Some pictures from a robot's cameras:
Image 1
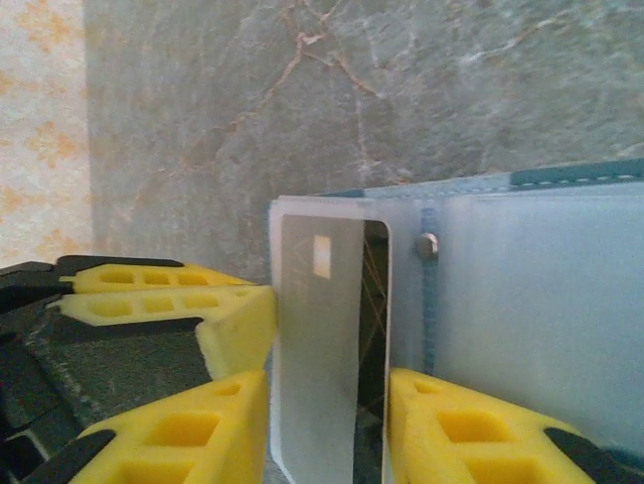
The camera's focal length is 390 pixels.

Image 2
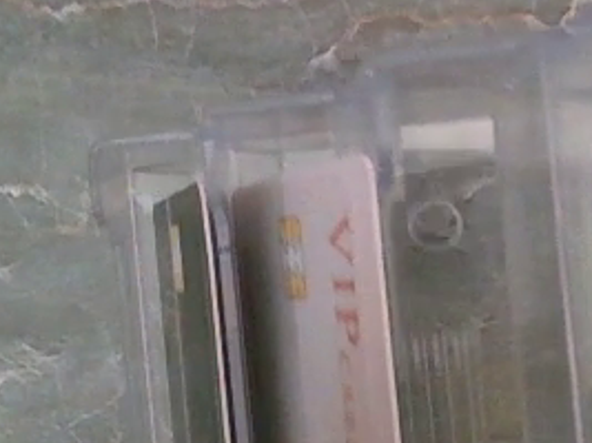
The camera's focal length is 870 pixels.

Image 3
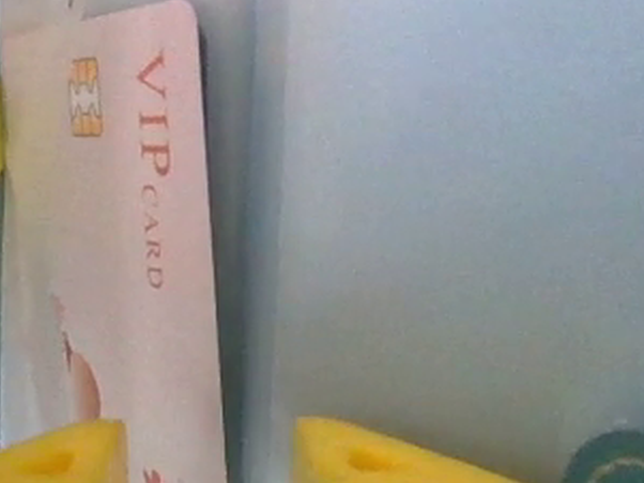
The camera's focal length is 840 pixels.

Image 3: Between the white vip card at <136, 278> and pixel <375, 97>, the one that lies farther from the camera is the white vip card at <136, 278>.
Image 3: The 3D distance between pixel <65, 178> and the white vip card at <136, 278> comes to 0.02 meters.
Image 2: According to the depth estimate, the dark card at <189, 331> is 0.17 meters from the camera.
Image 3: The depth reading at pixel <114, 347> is 0.13 meters.
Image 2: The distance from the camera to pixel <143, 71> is 0.18 meters.
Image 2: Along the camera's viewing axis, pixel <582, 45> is 0.16 meters out.
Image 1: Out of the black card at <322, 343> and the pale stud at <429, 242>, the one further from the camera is the black card.
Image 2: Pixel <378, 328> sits 0.10 meters from the camera.
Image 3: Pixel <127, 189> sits 0.12 meters from the camera.
